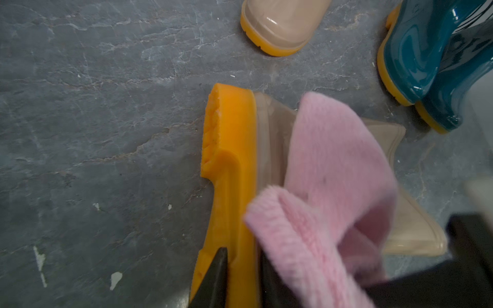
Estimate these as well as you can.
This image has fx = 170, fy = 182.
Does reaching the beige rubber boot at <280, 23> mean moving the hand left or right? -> Right.
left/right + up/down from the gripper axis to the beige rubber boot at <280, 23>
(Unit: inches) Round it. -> 2 in right, 5 in up.
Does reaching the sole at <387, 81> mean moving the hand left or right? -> Right.
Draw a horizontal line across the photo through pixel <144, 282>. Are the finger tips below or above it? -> Above.
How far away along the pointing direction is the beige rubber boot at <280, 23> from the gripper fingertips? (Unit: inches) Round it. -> 7 in.
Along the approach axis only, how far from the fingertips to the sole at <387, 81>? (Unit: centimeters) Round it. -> 25 cm.
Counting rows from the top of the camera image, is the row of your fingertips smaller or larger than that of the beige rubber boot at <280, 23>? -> Larger.
